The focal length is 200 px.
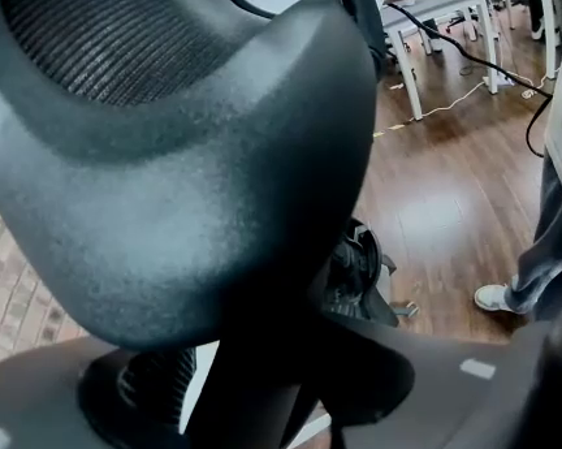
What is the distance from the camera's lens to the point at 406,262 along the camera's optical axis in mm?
945

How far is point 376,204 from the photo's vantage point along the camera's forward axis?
1.185 metres

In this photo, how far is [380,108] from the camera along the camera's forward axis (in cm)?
159.9

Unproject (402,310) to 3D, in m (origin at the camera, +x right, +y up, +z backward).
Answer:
(0.585, -0.403, -0.840)

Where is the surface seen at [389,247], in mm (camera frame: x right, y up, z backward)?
(592, -127, -1021)

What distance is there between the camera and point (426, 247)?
0.915 metres

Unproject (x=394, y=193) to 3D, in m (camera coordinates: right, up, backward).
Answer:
(0.710, 0.188, -1.153)

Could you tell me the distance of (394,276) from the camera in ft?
3.108

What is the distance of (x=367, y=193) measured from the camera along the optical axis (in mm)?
1267

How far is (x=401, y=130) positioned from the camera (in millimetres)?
1342

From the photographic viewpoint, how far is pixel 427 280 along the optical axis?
33.60 inches

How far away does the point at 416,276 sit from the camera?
89.0 cm
